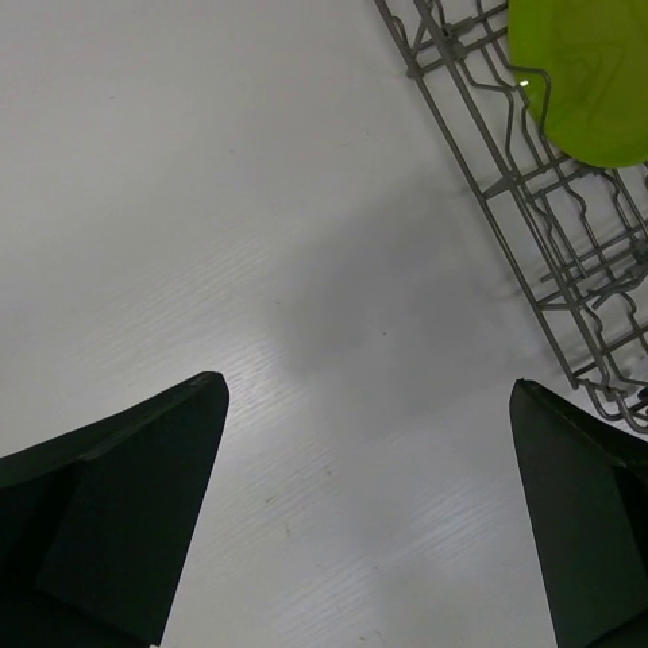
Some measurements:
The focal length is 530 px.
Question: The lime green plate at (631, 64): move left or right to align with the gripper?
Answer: Left.

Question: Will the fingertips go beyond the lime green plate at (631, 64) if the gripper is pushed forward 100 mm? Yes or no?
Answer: No.

